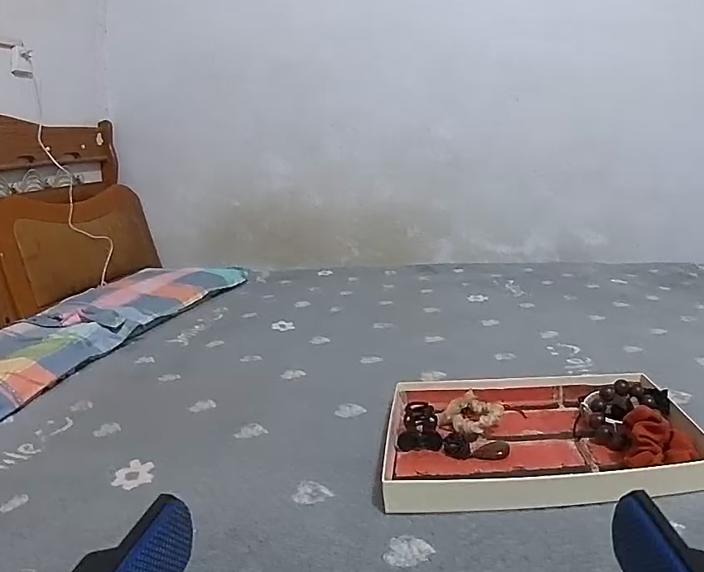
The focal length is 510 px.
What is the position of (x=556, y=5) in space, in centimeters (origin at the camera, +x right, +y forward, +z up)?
(66.7, 148.2, 100.0)

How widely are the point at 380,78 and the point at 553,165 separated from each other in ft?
2.117

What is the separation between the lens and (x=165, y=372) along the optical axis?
828 millimetres

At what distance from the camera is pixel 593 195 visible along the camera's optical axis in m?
1.590

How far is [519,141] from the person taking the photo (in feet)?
5.239

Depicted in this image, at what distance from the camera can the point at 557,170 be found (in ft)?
5.233

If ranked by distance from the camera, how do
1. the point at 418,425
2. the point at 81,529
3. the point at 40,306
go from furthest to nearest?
the point at 40,306, the point at 418,425, the point at 81,529

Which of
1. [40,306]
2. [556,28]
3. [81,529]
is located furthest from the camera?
[556,28]

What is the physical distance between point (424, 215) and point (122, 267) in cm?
101.0

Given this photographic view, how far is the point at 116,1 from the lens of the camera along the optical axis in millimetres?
1683

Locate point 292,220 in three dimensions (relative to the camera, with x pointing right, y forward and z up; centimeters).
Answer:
(-20.5, 176.3, 22.9)

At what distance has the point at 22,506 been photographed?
16.64 inches

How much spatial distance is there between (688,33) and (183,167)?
6.270ft

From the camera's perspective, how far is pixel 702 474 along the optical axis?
363mm

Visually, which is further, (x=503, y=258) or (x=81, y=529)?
(x=503, y=258)

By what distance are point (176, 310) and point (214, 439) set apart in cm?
71.7

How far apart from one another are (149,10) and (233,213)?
913 millimetres

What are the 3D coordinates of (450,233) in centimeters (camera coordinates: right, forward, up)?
(32.8, 169.3, 17.9)

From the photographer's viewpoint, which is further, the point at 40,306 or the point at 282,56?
the point at 282,56

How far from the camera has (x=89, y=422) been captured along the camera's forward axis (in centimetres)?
64.0

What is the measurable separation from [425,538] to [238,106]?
1647 millimetres

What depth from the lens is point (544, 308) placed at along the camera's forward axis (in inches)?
42.09

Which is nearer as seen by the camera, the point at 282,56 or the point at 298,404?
the point at 298,404
